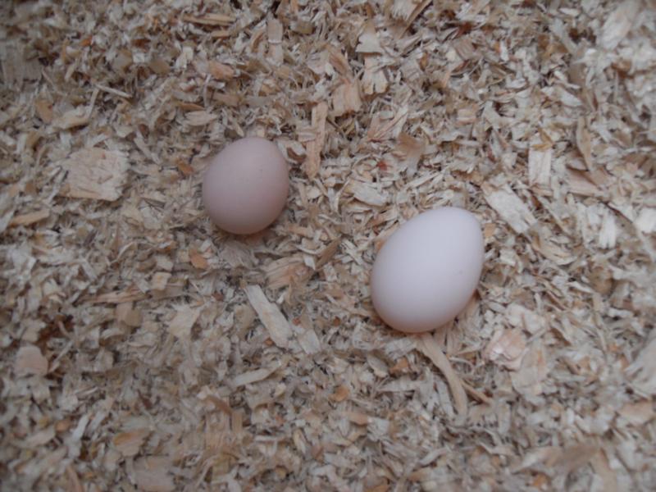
Please estimate the real-world length of the wood chip at pixel (445, 370), taking its longest visible dimension. (Unit: millimeters)

about 38 mm

What's the grasp width for the egg at pixel (428, 269) in millimeters?

about 41 mm

Width across the wood shaving at pixel (95, 175), please. (Unit: millimeters)

about 22 mm

